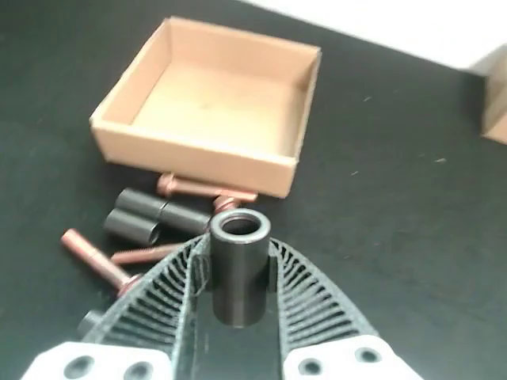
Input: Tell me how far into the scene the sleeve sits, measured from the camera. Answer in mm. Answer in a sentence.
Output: The sleeve sits about 118 millimeters away.
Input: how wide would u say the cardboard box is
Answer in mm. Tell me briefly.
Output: Somewhere near 163 millimeters.
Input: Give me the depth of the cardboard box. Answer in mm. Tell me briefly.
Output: 269 millimeters, roughly.
